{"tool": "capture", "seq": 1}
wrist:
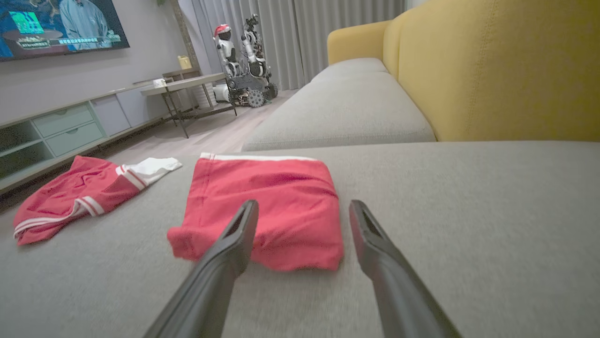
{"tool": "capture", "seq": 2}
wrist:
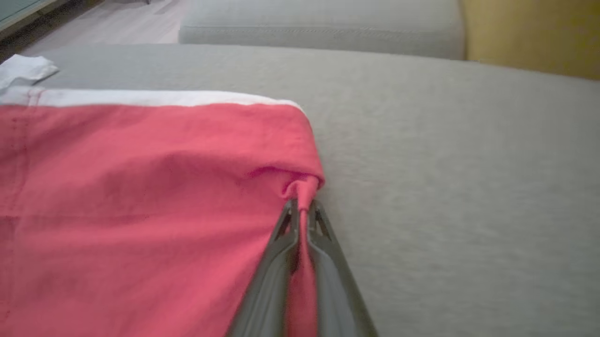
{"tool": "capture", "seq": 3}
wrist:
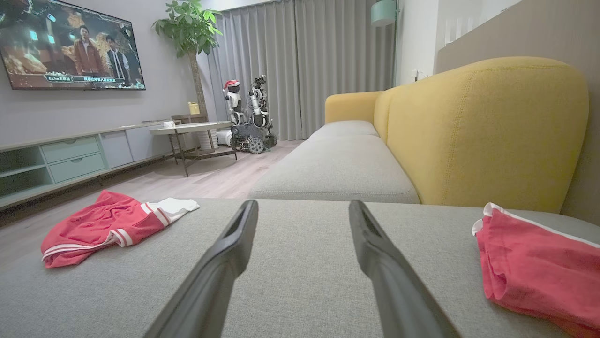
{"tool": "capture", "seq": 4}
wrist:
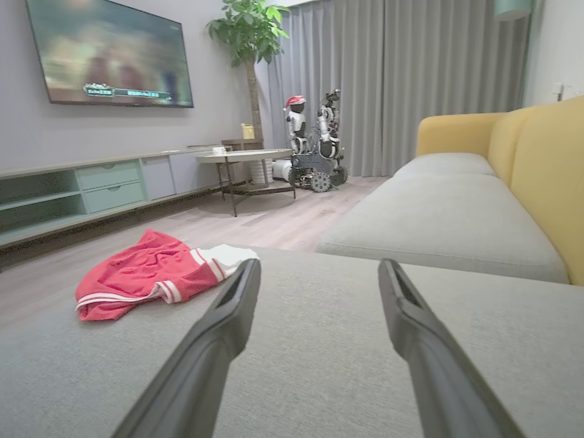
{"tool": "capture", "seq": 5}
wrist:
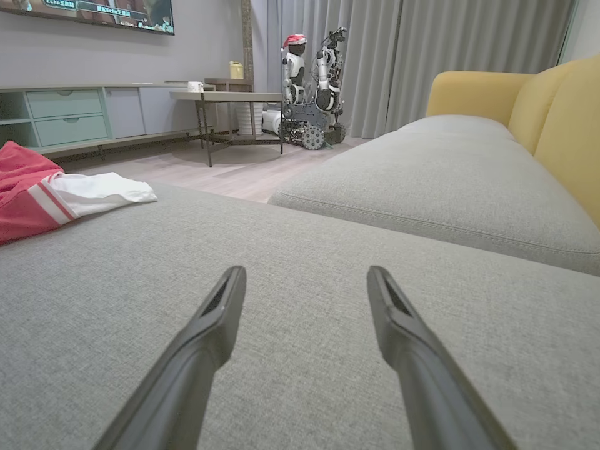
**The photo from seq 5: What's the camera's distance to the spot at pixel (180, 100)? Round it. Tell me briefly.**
The spot at pixel (180, 100) sits about 247 centimetres away.

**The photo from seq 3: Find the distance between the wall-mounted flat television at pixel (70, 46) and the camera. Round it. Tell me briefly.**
It's 187 centimetres away.

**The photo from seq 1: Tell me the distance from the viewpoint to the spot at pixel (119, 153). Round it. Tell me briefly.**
Approximately 207 centimetres.

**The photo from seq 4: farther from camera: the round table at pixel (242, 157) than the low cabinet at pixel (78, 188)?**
yep

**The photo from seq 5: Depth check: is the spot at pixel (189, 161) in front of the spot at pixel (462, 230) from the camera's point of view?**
nope

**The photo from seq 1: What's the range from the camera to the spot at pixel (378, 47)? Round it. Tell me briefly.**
About 238 centimetres from the camera.

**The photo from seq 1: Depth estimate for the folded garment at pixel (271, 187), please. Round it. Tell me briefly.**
Approximately 24 centimetres.

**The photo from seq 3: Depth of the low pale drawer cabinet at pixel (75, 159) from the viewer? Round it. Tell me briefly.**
About 175 centimetres from the camera.

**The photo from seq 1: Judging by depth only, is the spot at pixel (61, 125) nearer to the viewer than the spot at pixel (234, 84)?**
yep

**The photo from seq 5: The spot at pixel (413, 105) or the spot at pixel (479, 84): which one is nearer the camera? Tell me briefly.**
That's the spot at pixel (479, 84).

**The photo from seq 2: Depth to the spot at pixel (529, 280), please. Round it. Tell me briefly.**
It's roughly 12 centimetres from the lens.

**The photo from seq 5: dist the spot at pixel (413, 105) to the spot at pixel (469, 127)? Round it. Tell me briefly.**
Somewhere around 201 centimetres.

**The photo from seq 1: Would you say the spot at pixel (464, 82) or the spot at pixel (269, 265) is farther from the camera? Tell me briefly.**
Farther: the spot at pixel (464, 82)

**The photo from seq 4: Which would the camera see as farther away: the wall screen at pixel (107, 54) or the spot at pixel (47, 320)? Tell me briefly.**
The wall screen at pixel (107, 54).

